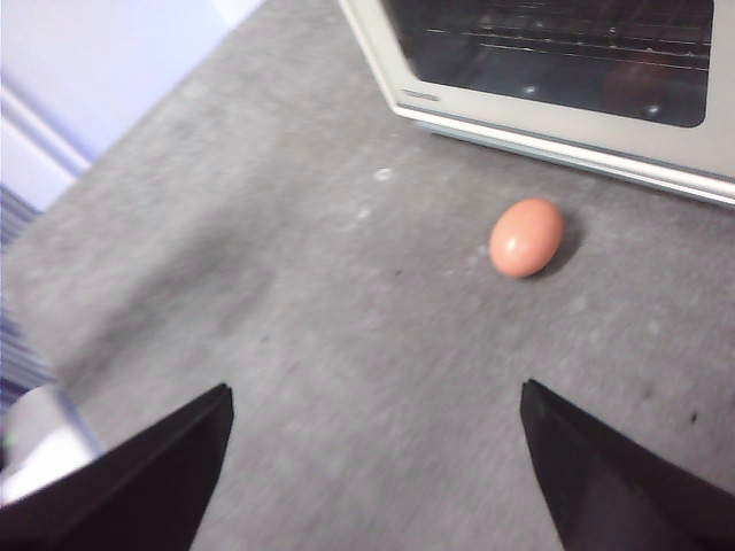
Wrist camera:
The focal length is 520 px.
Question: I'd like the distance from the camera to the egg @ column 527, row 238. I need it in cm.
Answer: 34 centimeters

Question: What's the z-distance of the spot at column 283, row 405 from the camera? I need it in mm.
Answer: 384 millimeters

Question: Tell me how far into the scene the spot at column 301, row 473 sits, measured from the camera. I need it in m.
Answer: 0.35 meters

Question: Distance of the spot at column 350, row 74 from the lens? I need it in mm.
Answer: 598 millimeters

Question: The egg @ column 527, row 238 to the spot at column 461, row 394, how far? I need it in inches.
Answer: 4 inches

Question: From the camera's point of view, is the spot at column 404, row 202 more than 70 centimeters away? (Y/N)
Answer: N

